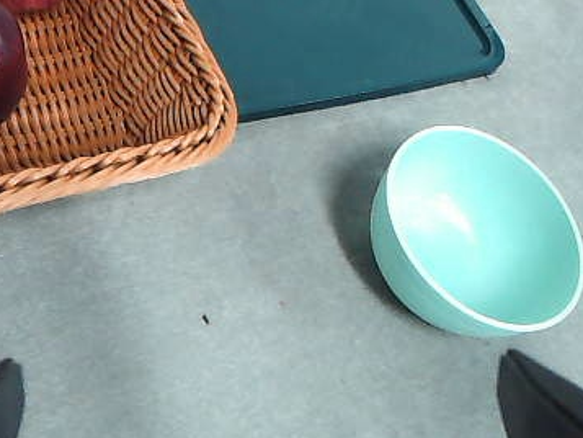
If the robot kept only the left half of the image, would the part of the wicker basket @ (129, 98) still be visible? Answer in JSON. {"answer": "yes"}
If this photo were printed on thin paper and viewed from the front, which side would the wicker basket @ (129, 98) be on, left or right? Answer in JSON. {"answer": "left"}
